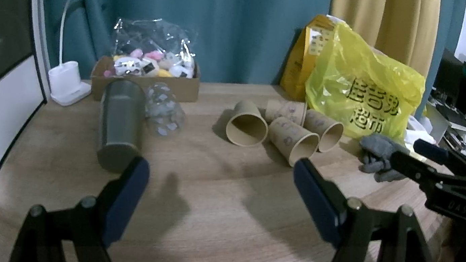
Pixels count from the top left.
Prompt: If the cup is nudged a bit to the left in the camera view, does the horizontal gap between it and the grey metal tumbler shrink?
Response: yes

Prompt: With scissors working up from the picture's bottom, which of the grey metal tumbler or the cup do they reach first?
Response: the cup

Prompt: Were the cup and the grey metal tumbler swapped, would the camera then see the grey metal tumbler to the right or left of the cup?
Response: right

